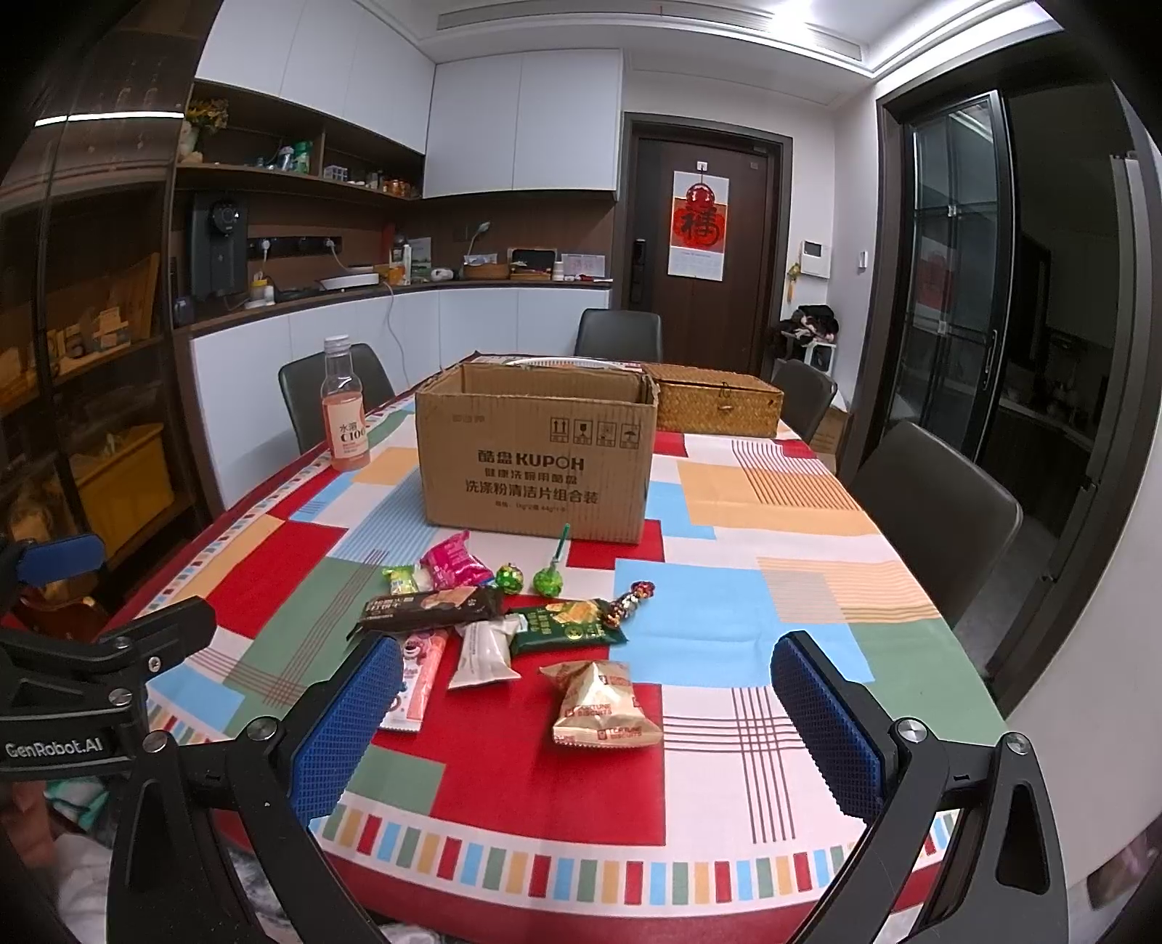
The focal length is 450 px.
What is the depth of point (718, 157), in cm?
199.3
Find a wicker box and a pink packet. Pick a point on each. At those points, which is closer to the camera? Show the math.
Wicker box: pixel (715, 407), depth ≈ 77.1 cm
Pink packet: pixel (454, 563), depth ≈ 37.2 cm
Depths: 37.2 < 77.1
Answer: pink packet
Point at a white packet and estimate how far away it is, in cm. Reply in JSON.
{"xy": [483, 653], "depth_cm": 28.8}
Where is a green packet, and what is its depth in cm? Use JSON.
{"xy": [566, 624], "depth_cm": 33.9}
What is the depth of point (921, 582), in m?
0.495
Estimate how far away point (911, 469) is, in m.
0.605
